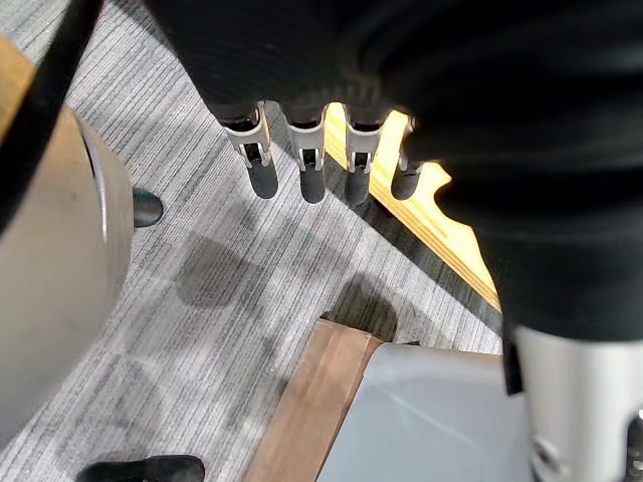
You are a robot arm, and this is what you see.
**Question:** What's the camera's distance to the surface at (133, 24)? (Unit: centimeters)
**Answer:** 49.2 centimeters

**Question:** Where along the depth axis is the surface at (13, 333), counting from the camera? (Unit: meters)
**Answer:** 0.092 meters

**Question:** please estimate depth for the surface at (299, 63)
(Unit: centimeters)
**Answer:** 6.6 centimeters

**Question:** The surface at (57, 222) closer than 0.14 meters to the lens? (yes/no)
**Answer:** Yes

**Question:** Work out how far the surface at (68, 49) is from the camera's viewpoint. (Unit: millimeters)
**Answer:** 75 millimeters

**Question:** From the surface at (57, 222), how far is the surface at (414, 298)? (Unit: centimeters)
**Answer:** 77.0 centimeters

